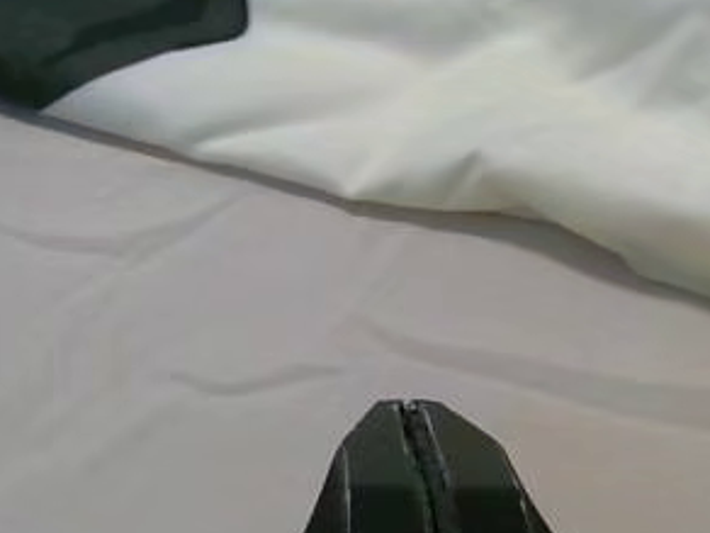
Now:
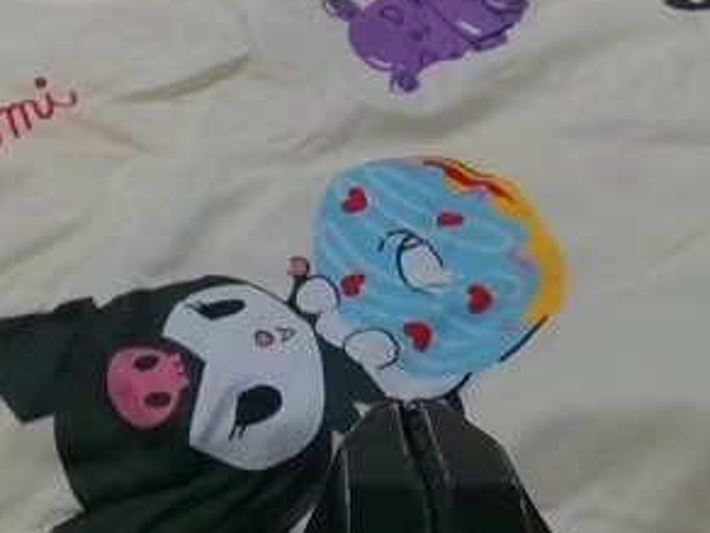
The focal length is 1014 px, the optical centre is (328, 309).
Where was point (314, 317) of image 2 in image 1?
out of view
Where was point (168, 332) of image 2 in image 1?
out of view
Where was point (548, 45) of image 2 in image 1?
out of view
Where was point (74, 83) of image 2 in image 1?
out of view
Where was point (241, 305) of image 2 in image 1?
out of view
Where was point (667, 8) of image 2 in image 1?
out of view
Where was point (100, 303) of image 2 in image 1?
out of view
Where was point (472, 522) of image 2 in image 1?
on the gripper
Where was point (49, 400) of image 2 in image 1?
out of view
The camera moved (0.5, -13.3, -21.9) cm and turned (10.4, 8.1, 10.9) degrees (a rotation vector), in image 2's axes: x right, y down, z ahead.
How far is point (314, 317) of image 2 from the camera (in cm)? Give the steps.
Same point in image 1: out of view, so can't triangulate
Depth ~ 45.5 cm
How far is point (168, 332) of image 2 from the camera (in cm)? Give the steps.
Same point in image 1: out of view, so can't triangulate
Depth ~ 46.0 cm
